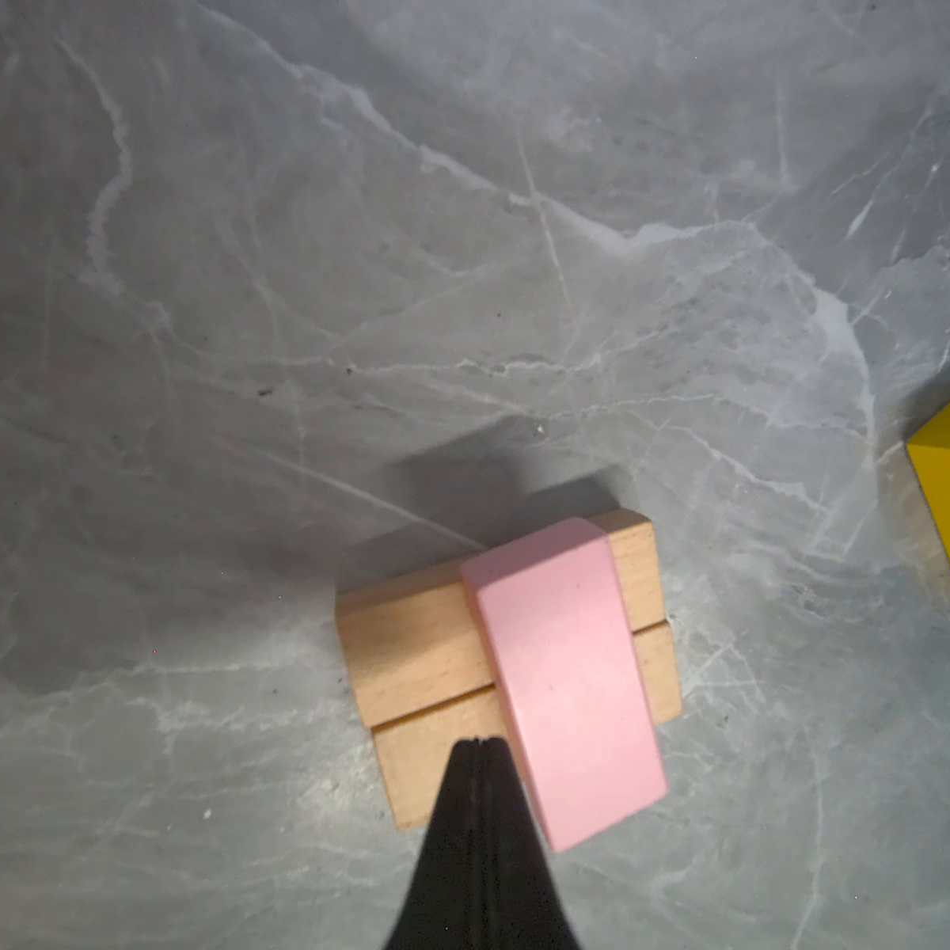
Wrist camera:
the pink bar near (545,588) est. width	29 mm
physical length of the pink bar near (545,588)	62 mm
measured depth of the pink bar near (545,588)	105 mm
